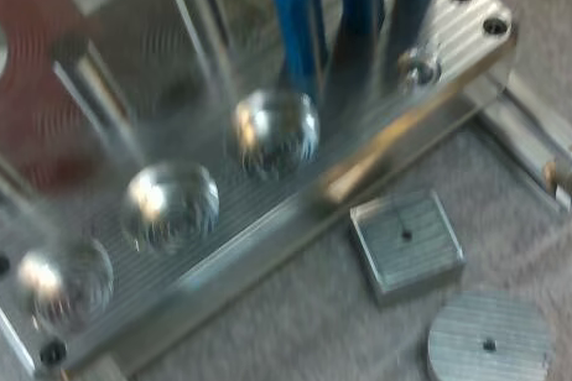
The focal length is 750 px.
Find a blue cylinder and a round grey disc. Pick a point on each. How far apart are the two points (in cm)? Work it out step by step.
Blue cylinder: pixel (302, 48), depth ≈ 30.5 cm
Round grey disc: pixel (489, 342), depth ≈ 30.6 cm
Offset across the image ≈ 14.1 cm
Depth offset = 30.6 - 30.5 = 0.1 cm
Total distance = sqrt(offset across the image^2 + depth offset^2) = sqrt(14.1^2 + 0.1^2) = 14.1 cm
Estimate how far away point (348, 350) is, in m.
0.340
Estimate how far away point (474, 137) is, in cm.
36.7
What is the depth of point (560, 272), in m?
0.341
